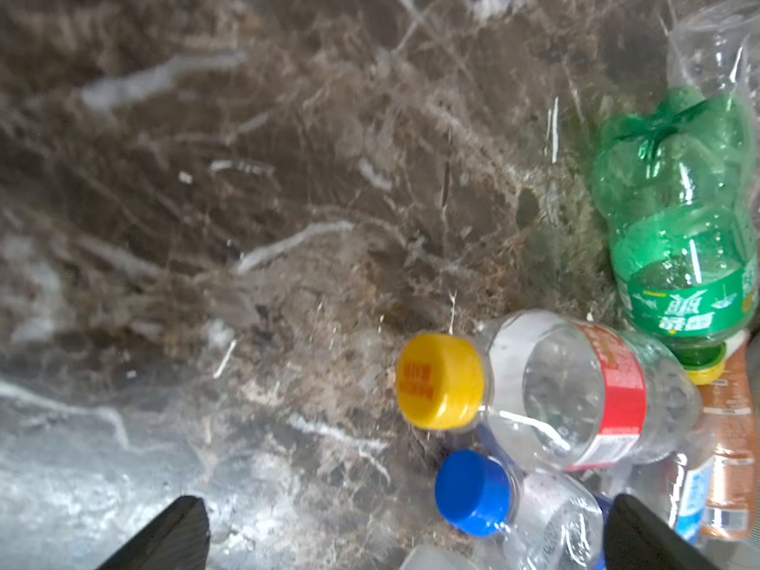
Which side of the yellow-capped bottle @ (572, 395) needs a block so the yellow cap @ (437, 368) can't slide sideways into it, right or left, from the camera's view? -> left
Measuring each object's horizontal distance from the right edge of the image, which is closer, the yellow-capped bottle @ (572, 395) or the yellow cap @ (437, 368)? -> the yellow-capped bottle
